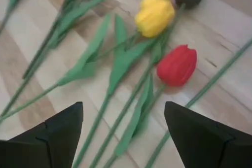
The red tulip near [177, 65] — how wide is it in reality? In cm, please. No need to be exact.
About 5cm.
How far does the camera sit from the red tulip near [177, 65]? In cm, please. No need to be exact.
The red tulip near [177, 65] sits about 16cm away.
